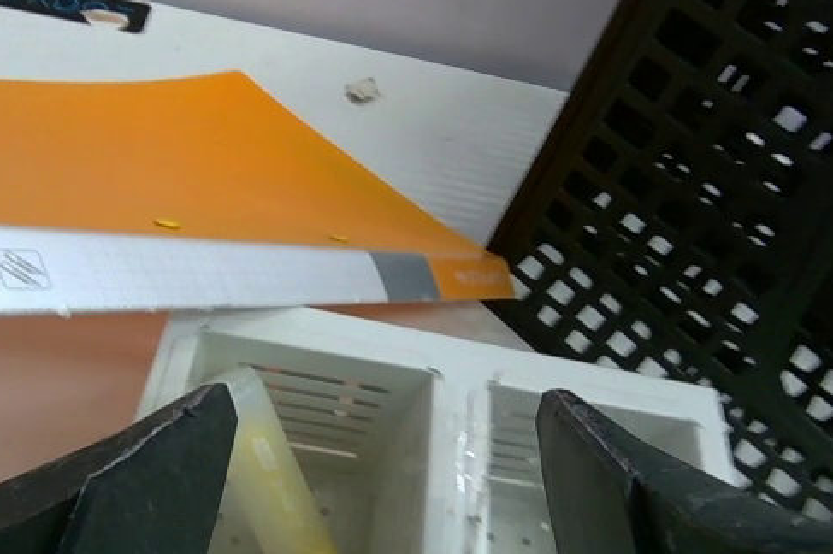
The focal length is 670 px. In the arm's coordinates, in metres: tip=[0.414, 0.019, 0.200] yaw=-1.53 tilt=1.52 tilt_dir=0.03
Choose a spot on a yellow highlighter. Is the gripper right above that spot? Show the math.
Yellow highlighter: pixel (269, 484)
Going straight down, the gripper lands at: (325, 530)
Offset right in the image ~ -0.021 m
Offset up in the image ~ 0.008 m
Image right, in the arm's axes = (cos(yaw), sin(yaw)) = (cos(-1.53), sin(-1.53)) = (0.041, -0.999)
Image up, in the arm's axes = (-sin(yaw), cos(yaw)) = (0.999, 0.041)
Move = offset right * image right + offset up * image up = -0.021 * (0.041, -0.999) + 0.008 * (0.999, 0.041) = (0.007, 0.021) m
Goal = tip + move = (0.414, 0.019) + (0.007, 0.021) = (0.421, 0.040) m
Length of the move = sqrt(0.007**2 + 0.021**2) = 0.022 m
Lined up (within 0.02 m)? 0.022 >= 0.02, so no
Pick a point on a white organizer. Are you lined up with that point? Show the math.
White organizer: pixel (409, 424)
Going straight down, the gripper lands at: (325, 530)
Offset right in the image ~ 0.023 m
Offset up in the image ~ 0.033 m
Image right, in the arm's axes = (cos(yaw), sin(yaw)) = (cos(-1.53), sin(-1.53)) = (0.041, -0.999)
Image up, in the arm's axes = (-sin(yaw), cos(yaw)) = (0.999, 0.041)
Move = offset right * image right + offset up * image up = 0.023 * (0.041, -0.999) + 0.033 * (0.999, 0.041) = (0.034, -0.022) m
Goal = tip + move = (0.414, 0.019) + (0.034, -0.022) = (0.448, -0.003) m
Length of the move = sqrt(0.034**2 + (-0.022)**2) = 0.040 m
Lined up (within 0.02 m)? 0.040 >= 0.02, so no
